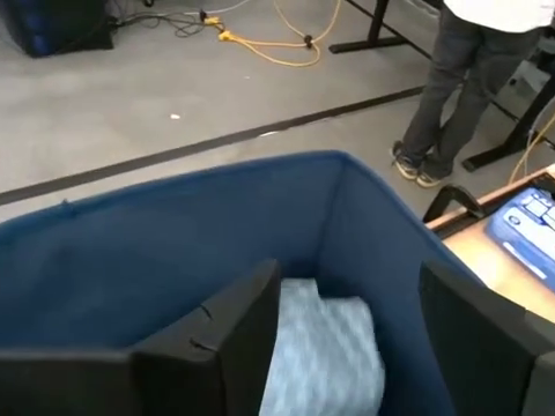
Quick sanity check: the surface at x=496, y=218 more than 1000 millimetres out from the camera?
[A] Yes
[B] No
B
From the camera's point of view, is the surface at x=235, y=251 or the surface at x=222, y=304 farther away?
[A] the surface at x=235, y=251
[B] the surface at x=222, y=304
A
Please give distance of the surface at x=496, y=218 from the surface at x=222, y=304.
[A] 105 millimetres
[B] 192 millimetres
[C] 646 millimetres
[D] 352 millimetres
C
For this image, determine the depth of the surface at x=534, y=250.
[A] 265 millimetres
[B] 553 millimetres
B
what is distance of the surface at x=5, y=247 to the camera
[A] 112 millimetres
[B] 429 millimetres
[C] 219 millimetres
C
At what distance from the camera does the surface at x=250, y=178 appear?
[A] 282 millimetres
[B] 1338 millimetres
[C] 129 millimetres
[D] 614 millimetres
A
